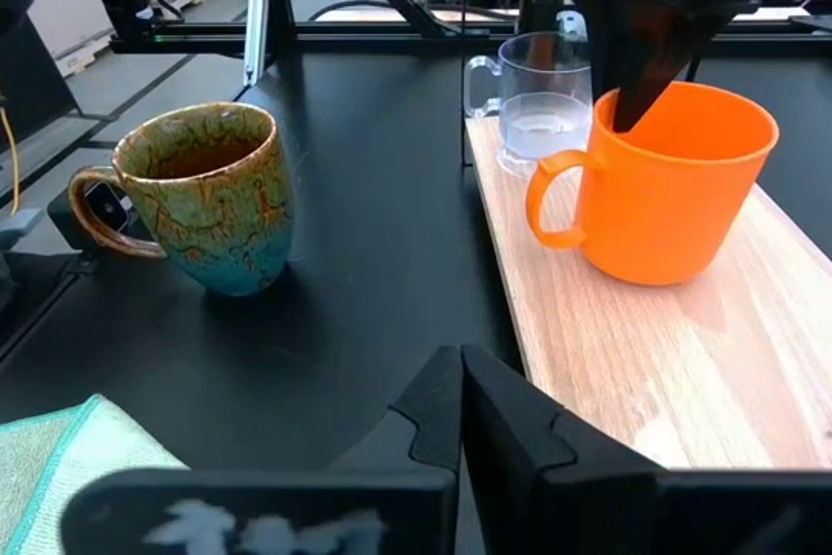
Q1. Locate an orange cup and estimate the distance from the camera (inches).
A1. 670,176, 9.1 in

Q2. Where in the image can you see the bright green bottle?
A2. There isn't a bright green bottle in this view.

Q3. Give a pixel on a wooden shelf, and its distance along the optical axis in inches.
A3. 715,370, 10.0 in

